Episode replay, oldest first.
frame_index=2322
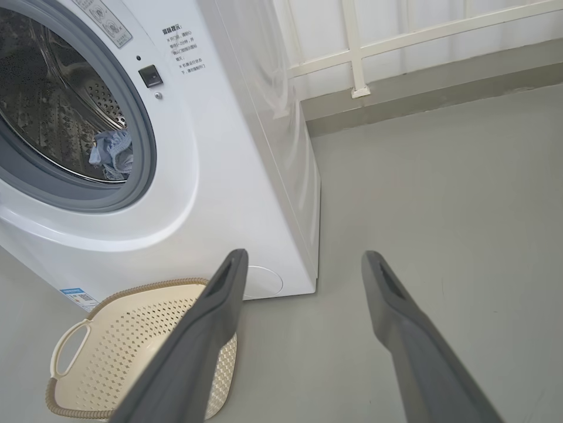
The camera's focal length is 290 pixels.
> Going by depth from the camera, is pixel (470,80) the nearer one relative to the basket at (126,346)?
No
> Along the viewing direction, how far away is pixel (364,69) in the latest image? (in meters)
Approximately 1.031 m
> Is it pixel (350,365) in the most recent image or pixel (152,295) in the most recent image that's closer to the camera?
Pixel (350,365) in the most recent image
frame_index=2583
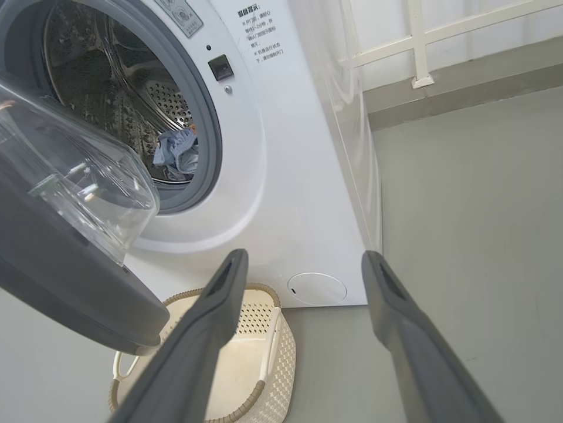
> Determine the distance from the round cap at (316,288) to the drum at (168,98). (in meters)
Approximately 0.514 m
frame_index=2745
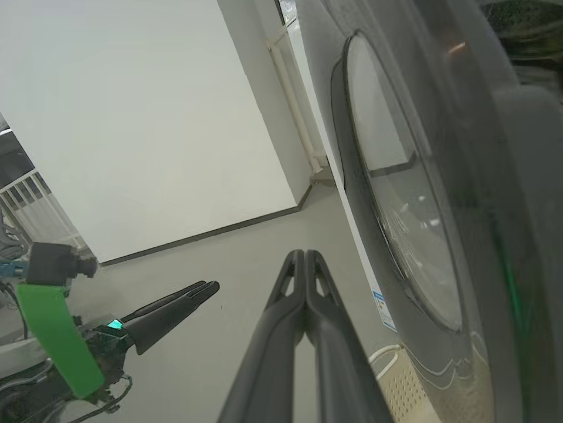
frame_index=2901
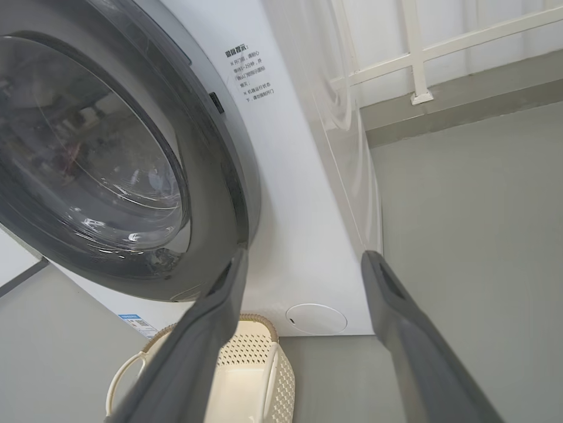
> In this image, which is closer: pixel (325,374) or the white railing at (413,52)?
Pixel (325,374)
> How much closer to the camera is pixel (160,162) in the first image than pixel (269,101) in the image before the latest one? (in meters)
1.234 m
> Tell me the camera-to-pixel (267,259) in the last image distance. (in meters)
Approximately 0.397 m
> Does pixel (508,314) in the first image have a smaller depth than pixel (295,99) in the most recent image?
No
